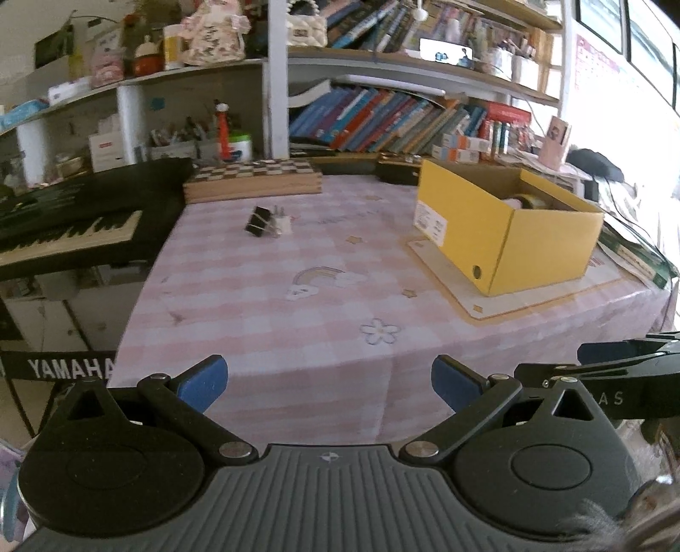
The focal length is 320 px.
How far is the spot at (580,295) from me, looking through this camera?
0.366 metres
Camera-to-spot at (105,75) range?
0.540 metres
Tell me if the spot at (336,102) is nearer to the camera than 0.5 metres.
No
how far is the spot at (336,102) from the spot at (580,295) in real life
0.723 metres
is the camera less than 0.2 metres away from the spot at (358,434)
No
